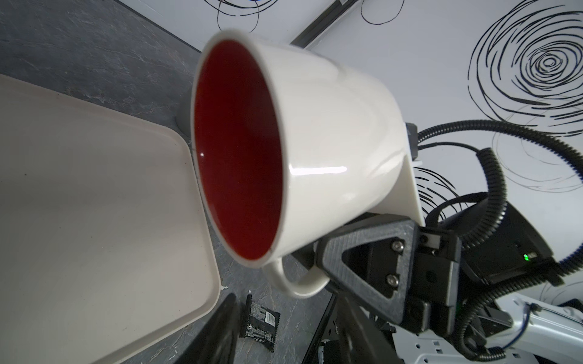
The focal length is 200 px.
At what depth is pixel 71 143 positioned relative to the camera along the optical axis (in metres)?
0.228

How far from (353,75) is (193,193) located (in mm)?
313

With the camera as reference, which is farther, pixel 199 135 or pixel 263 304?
pixel 263 304

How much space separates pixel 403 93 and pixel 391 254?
0.609m

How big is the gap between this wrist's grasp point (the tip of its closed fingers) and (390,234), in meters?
0.079

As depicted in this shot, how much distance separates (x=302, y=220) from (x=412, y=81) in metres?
0.691

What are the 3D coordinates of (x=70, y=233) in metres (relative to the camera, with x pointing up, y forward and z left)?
(-0.044, 0.196, 0.212)

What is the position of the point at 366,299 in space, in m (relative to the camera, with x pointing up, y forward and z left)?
(-0.063, 0.120, -0.045)

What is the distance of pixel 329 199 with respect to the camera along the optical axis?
0.236 feet

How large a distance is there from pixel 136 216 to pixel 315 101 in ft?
0.910

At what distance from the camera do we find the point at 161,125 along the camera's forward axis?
1.120 ft

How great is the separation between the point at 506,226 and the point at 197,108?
237 mm

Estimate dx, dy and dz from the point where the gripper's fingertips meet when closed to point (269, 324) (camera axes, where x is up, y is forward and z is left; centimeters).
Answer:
(-16.0, 23.5, 3.2)

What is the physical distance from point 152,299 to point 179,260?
2.02 inches

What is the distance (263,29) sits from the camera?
61.5cm

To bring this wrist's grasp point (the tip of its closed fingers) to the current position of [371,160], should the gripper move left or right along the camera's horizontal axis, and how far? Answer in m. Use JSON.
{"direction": "right", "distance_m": 0.034}

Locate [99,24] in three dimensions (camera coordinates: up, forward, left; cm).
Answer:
(24.2, 32.6, 30.5)

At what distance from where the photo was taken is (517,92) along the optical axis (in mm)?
496

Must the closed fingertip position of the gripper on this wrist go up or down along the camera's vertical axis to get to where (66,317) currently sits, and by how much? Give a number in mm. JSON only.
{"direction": "down", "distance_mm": 54}

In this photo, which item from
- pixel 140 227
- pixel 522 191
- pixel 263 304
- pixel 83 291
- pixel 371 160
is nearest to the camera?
pixel 371 160

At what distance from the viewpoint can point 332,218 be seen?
8.1cm

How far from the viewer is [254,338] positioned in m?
0.305

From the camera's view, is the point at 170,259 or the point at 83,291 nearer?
the point at 83,291

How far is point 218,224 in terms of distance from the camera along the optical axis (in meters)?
0.104

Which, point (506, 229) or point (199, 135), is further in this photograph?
point (506, 229)

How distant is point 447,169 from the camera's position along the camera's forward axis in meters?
0.565

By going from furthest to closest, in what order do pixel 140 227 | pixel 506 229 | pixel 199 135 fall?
1. pixel 140 227
2. pixel 506 229
3. pixel 199 135
